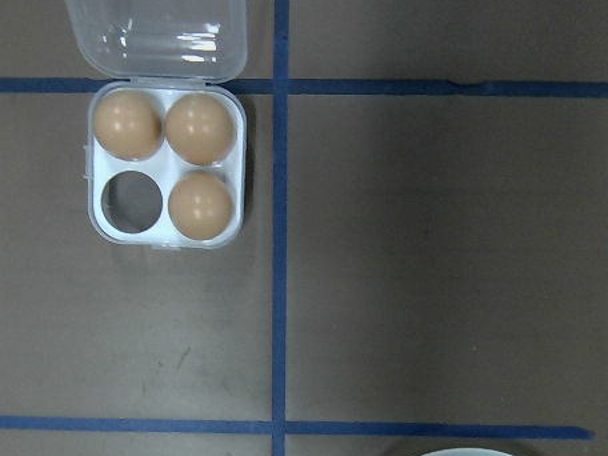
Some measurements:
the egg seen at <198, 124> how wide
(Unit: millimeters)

About 40 mm.

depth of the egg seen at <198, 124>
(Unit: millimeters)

About 381 mm.

